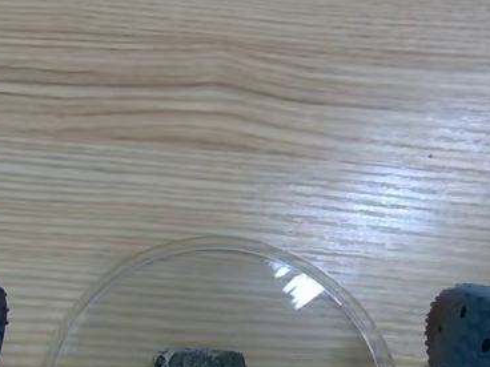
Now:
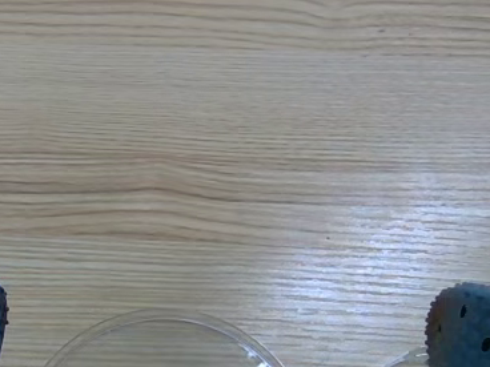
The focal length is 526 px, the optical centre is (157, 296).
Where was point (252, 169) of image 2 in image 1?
[340, 63]
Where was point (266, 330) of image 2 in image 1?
[346, 268]
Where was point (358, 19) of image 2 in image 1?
out of view
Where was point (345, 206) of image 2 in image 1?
[455, 116]
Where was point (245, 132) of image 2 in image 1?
[334, 13]
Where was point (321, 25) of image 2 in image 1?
out of view
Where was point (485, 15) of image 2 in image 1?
out of view
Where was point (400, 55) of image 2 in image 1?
out of view
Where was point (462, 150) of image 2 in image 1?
out of view
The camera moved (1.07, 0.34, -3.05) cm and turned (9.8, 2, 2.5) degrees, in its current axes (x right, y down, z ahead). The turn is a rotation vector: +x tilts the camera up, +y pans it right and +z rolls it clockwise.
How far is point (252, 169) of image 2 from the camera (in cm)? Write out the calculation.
In image 1: (340, 63)
Lens distortion: small
With the camera's turn undone = (340, 63) rotated by (-9.8, -2, -2.5) degrees = (302, 159)
Disparity in x = 302 − 252 = 50 px
Pixels from centre = 302 − 157 = 145 px
Depth = (focal length × move right − pixels from centre × move ahead) ÷ disparity = (526 × 1.07 − 145 × (-3.05)) ÷ 50 = (562.82 − (-442.25)) ÷ 50 = 1005.07 ÷ 50 = 20.1 cm
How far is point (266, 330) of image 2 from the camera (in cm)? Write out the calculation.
In image 1: (346, 268)
Lens distortion: small
With the camera's turn undone = (346, 268) rotated by (-9.8, -2, -2.5) degrees = (327, 350)
Disparity in x = 327 − 266 = 61 px
Pixels from centre = 327 − 157 = 170 px
Depth = (focal length × move right − pixels from centre × move ahead) ÷ disparity = (526 × 1.07 − 170 × (-3.05)) ÷ 61 = (562.82 − (-518.5)) ÷ 61 = 1081.32 ÷ 61 = 17.7 cm
